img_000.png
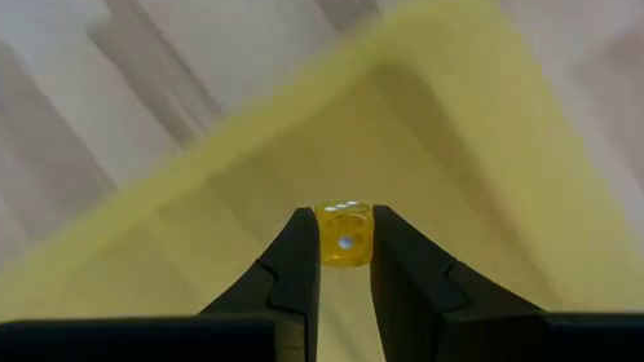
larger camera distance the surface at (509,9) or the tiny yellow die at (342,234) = The surface at (509,9).
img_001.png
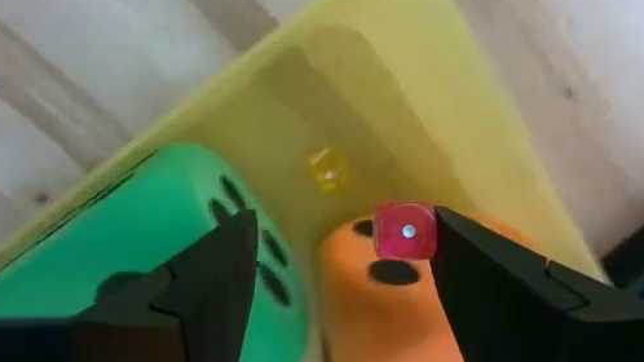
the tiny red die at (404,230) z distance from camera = 4 inches.
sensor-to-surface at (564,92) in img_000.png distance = 7 inches.
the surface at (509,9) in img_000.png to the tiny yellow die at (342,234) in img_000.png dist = 5 inches.
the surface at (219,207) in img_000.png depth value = 7 inches.
